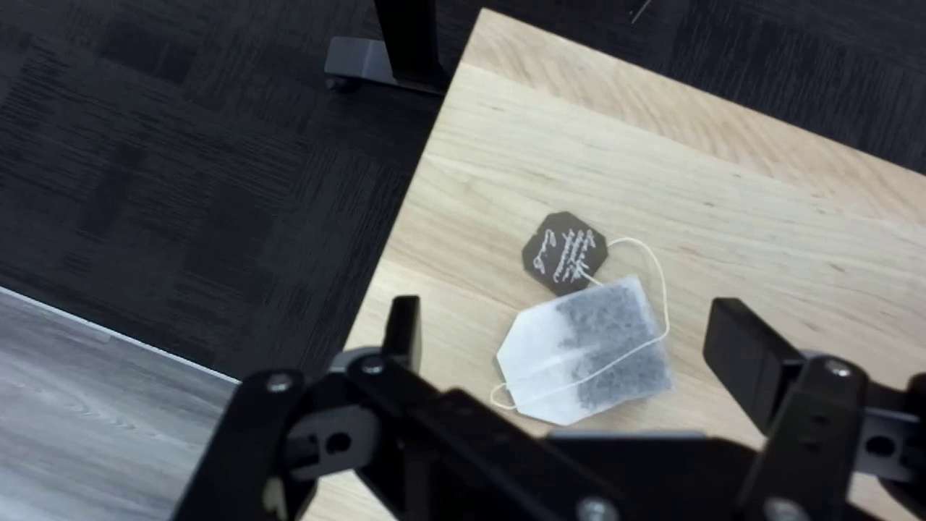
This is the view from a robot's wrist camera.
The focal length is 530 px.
(1) If you index the photo as a matrix with rows counted from the top, does the teabag at pixel column 576, row 331 sit in a later row than the dark tag at pixel column 564, row 252?
[a] no [b] yes
Solution: [b]
(2) If a scanner read this picture from top to bottom, which of the teabag at pixel column 576, row 331 or the dark tag at pixel column 564, row 252 would get scanned first?
[a] the dark tag [b] the teabag
Solution: [a]
